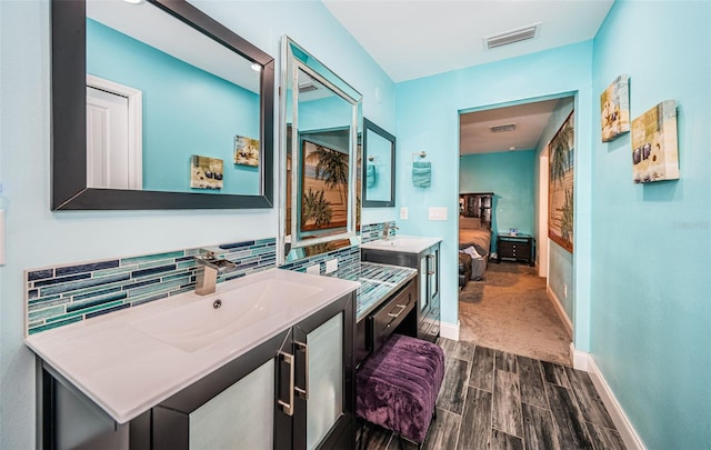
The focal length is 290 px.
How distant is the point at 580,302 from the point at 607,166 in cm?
111

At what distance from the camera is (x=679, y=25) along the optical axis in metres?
1.14

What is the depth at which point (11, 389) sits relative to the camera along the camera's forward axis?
70 centimetres

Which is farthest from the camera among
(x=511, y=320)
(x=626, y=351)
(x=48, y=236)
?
(x=511, y=320)

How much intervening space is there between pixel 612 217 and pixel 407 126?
1.88m

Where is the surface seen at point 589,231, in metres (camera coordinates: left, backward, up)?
(-1.86, -2.29, -0.05)

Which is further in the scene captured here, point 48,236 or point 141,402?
point 48,236

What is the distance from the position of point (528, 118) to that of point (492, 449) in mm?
4150

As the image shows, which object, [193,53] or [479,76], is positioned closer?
[193,53]

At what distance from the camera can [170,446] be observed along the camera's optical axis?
0.58 m

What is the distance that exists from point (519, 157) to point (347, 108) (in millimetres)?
6098

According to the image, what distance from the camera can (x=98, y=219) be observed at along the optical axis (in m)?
0.86

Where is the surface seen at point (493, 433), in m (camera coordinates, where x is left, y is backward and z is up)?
(-0.78, -1.63, -1.19)

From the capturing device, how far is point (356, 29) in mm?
2127

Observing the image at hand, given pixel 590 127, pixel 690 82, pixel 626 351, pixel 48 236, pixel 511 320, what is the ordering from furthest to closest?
1. pixel 511 320
2. pixel 590 127
3. pixel 626 351
4. pixel 690 82
5. pixel 48 236

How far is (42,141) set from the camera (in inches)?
29.7

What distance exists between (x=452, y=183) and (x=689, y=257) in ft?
6.01

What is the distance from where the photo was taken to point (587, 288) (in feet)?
7.55

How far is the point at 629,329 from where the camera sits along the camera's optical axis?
5.18 ft

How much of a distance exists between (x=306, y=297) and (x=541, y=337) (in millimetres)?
2745

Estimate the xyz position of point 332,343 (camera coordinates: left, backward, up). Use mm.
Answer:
(91, -1149, -476)

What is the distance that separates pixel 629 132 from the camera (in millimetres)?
1584

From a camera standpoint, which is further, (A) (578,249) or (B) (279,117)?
(A) (578,249)
